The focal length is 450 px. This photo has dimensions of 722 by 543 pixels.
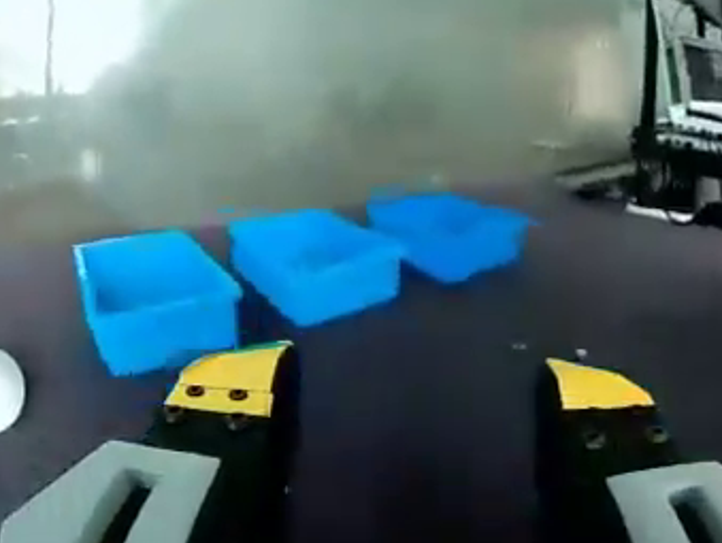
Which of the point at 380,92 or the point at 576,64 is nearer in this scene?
the point at 380,92

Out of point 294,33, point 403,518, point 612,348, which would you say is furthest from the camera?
point 294,33

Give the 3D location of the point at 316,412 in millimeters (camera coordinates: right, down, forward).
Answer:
(-30, 92, 285)

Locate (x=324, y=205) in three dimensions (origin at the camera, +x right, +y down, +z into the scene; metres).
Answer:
(-0.061, -0.110, 0.754)

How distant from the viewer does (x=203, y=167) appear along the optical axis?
61.9cm

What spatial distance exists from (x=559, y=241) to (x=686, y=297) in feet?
0.676

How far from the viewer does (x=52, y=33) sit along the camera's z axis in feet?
1.403

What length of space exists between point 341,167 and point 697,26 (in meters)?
1.341

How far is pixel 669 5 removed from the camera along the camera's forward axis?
2.586 ft

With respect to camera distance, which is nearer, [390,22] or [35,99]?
[35,99]

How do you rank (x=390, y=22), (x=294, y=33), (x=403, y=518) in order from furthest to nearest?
(x=390, y=22), (x=294, y=33), (x=403, y=518)

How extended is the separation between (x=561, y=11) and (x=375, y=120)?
62.5cm

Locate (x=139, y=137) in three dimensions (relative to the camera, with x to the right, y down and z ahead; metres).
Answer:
(-0.311, -0.165, 0.553)

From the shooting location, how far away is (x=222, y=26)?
54.9 cm

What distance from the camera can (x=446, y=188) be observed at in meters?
0.881

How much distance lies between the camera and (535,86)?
0.941 meters

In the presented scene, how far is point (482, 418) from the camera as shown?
272 mm

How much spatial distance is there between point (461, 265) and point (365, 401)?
212 millimetres

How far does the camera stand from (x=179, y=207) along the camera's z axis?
2.043 feet

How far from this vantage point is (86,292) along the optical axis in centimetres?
30.3

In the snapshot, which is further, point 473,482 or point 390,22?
point 390,22

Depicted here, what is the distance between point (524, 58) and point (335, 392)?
0.895 m

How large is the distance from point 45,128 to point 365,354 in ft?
1.637
